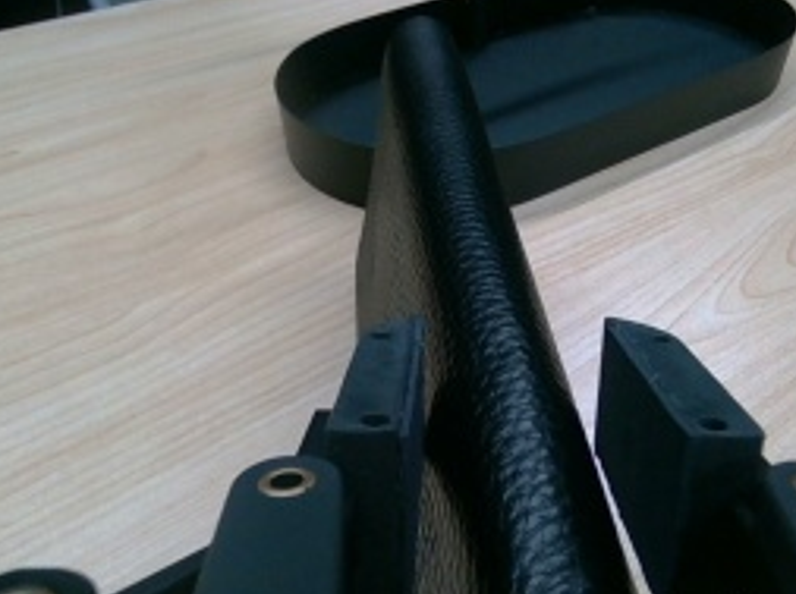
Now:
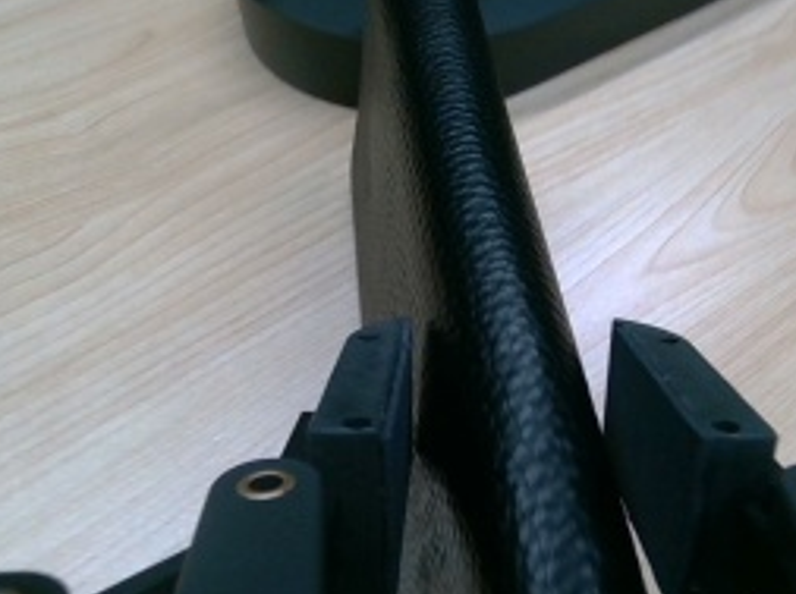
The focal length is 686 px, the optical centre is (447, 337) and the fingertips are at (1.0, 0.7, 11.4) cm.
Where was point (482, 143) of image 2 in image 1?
[477, 199]
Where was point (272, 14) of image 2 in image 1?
[310, 131]
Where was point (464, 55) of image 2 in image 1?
[462, 136]
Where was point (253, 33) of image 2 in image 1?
[294, 150]
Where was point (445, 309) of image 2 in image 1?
[445, 346]
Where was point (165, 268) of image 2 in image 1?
[206, 345]
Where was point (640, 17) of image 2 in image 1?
[641, 136]
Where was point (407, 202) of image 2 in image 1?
[410, 250]
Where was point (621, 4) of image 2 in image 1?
[622, 124]
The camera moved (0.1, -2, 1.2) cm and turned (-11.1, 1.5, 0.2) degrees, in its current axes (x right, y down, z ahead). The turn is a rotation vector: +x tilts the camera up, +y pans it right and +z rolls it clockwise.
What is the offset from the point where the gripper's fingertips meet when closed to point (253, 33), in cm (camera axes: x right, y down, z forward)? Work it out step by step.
Same point in image 1: (294, 150)
Lens distortion: small
Without the rotation = (294, 150) rotated by (11.1, -1.5, -0.2) degrees = (261, -4)
Disparity in y = -4 − 33 = -37 px
Pixels from centre = -4 − 337 = -341 px
Depth = (focal length × move down − pixels from centre × move ahead) ÷ disparity = (686 × (-2) − (-341) × 1.2) ÷ (-37) = (-1372 − (-409.2)) ÷ (-37) = -962.8 ÷ (-37) = 26.0 cm
Right of the camera = (x − centre x) × depth ÷ focal length = (253 − 447) × 26.0 ÷ 686 = -7.4 cm
Down from the camera = (y − centre y) × depth ÷ focal length = (33 − 337) × 26.0 ÷ 686 = -11.5 cm
Offset = (right, down, depth) − fingertips = (-7.4, -11.5, 26.0) − (1.0, 0.7, 11.4) = (-8.4, -12.2, 14.6) cm
Between the fingers? no
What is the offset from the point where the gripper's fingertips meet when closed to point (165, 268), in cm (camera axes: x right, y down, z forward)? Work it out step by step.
Same point in image 1: (206, 345)
Lens distortion: small
Without the rotation = (206, 345) rotated by (11.1, -1.5, -0.2) degrees = (181, 211)
Disparity in y = 211 − 268 = -57 px
Pixels from centre = 211 − 337 = -126 px
Depth = (focal length × move down − pixels from centre × move ahead) ÷ disparity = (686 × (-2) − (-126) × 1.2) ÷ (-57) = (-1372 − (-151.2)) ÷ (-57) = -1220.8 ÷ (-57) = 21.4 cm
Right of the camera = (x − centre x) × depth ÷ focal length = (165 − 447) × 21.4 ÷ 686 = -8.8 cm
Down from the camera = (y − centre y) × depth ÷ focal length = (268 − 337) × 21.4 ÷ 686 = -2.2 cm
Offset = (right, down, depth) − fingertips = (-8.8, -2.2, 21.4) − (1.0, 0.7, 11.4) = (-9.8, -2.9, 10.0) cm
Between the fingers? no
